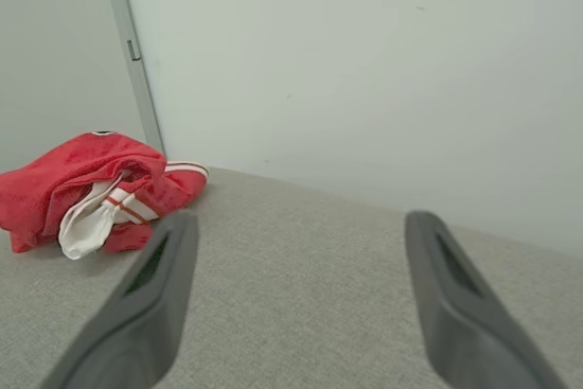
How wide is the garment seen at (x=87, y=195), so I know how far to open the claw, in cm? -> about 15 cm
